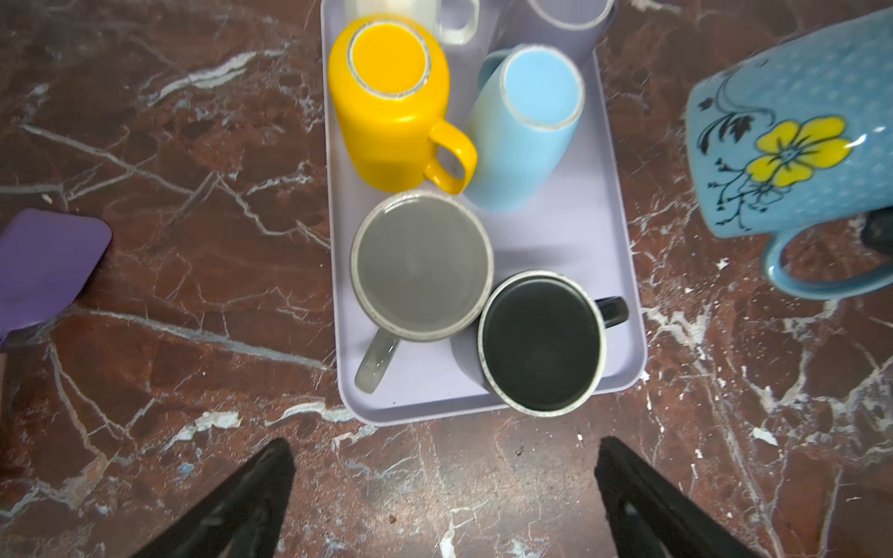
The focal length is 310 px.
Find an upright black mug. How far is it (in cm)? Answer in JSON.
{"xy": [542, 342], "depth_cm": 18.5}
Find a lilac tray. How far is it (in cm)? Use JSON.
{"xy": [571, 231], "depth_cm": 30.2}
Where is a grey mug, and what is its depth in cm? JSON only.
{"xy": [420, 263], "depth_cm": 16.5}
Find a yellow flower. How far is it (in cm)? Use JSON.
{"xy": [793, 145], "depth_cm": 12.9}
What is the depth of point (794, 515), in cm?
29.2
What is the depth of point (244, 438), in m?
0.243
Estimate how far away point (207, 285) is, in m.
0.256
